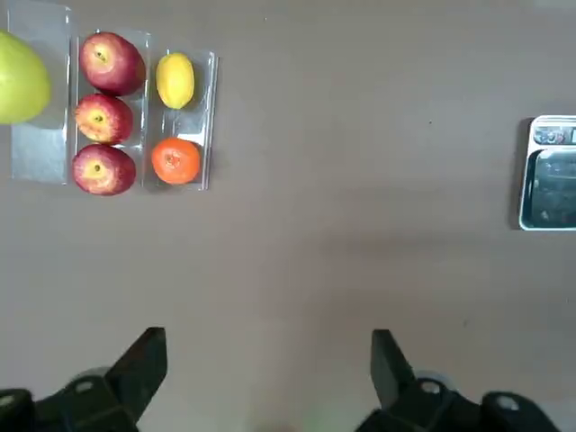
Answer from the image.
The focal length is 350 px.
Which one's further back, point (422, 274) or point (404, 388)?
point (422, 274)

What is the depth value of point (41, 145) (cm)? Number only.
49.5

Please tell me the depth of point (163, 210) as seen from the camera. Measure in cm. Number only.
64.1

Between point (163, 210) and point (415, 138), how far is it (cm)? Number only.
47.6

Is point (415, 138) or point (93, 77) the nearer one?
point (93, 77)

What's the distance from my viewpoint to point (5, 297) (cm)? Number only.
66.7

